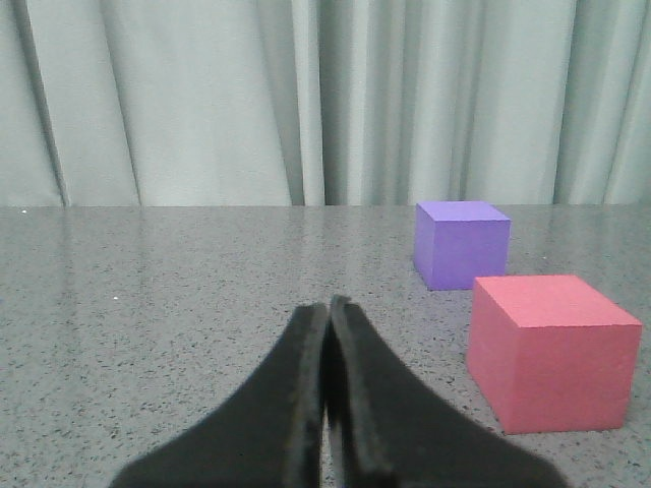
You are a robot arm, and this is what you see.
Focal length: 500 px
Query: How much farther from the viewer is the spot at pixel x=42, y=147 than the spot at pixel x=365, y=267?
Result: roughly 17.7 centimeters
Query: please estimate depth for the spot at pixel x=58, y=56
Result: roughly 59.1 centimeters
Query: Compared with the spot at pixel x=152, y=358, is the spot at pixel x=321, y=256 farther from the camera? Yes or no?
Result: yes
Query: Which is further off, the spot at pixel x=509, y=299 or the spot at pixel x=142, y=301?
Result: the spot at pixel x=142, y=301
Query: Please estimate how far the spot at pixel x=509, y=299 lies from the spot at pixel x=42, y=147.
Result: roughly 59.9 centimeters
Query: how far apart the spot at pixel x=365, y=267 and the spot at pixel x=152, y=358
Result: roughly 20.8 centimeters
